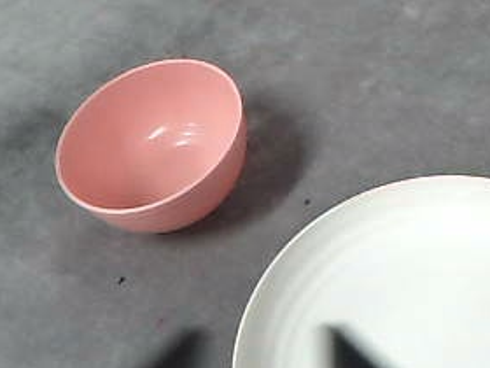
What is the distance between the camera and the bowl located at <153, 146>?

0.530 m.

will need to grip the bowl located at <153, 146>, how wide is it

0.120 m.

